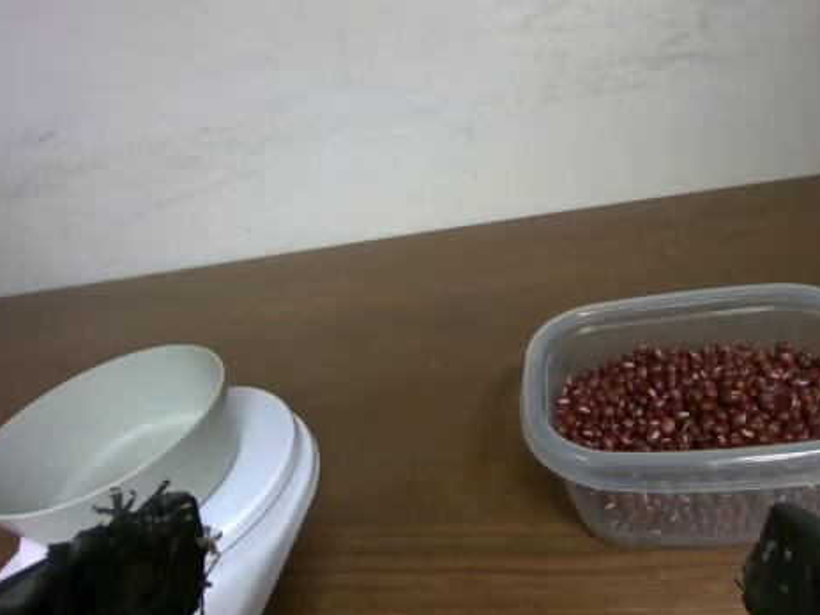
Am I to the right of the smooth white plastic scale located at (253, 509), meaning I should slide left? Yes.
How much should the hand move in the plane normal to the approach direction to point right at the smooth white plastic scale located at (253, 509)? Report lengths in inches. It's 4.5 inches to the left and 5.1 inches down in the gripper's frame.
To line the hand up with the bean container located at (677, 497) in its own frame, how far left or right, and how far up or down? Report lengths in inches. The alignment correction needed for the bean container located at (677, 497) in the tool frame is 2.9 inches to the right and 3.4 inches down.
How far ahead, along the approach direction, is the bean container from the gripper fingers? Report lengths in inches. It's 4.1 inches.
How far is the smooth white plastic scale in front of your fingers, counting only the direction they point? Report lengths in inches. Approximately 5.6 inches.
